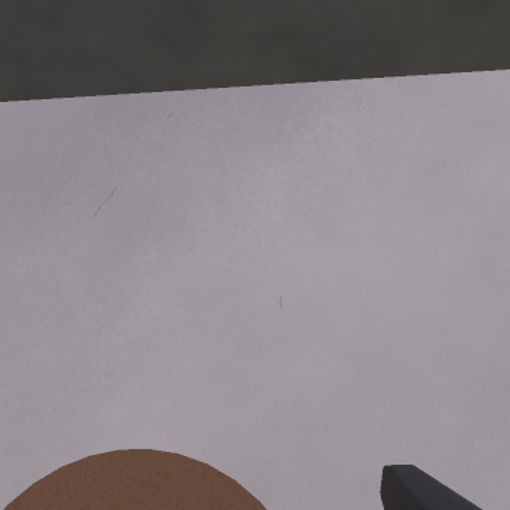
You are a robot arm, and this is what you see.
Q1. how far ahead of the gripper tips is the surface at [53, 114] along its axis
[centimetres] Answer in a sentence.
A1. The approach depth from the fingertips to the surface at [53, 114] is about 17.0 centimetres.

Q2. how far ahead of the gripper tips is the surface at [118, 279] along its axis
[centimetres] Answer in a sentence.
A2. The approach depth from the fingertips to the surface at [118, 279] is about 10.6 centimetres.

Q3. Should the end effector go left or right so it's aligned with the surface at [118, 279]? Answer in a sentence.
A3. To bring the tool in line with the surface at [118, 279], nudge it left.

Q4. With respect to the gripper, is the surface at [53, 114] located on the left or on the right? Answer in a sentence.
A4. Relative to the end effector, the surface at [53, 114] falls on the left.

